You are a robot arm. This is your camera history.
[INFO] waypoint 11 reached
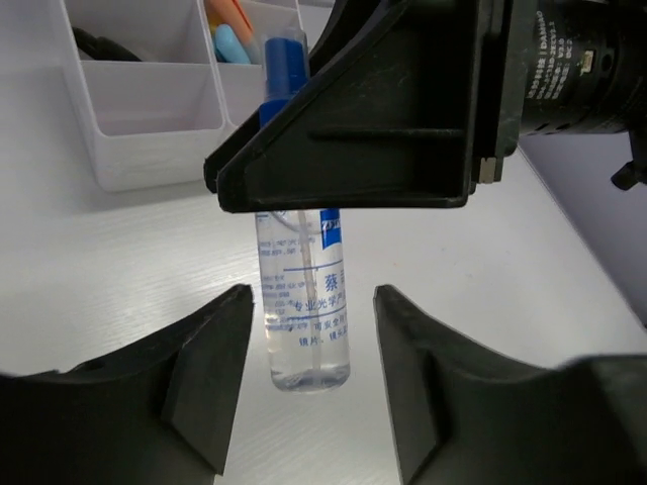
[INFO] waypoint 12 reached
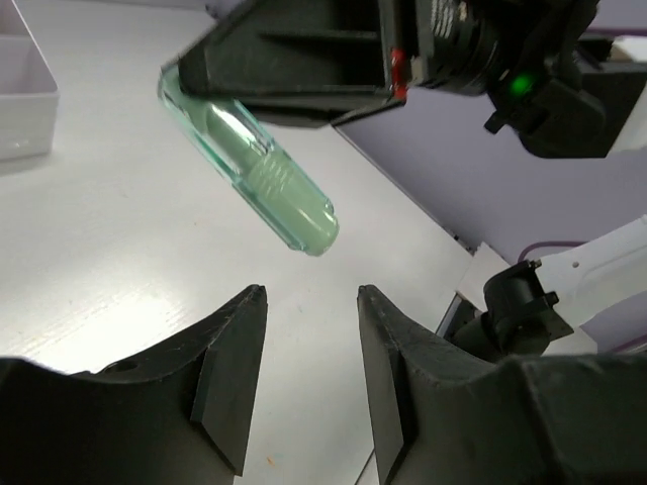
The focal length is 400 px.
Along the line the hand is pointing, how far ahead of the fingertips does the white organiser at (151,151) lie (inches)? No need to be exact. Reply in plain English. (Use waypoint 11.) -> 6 in or so.
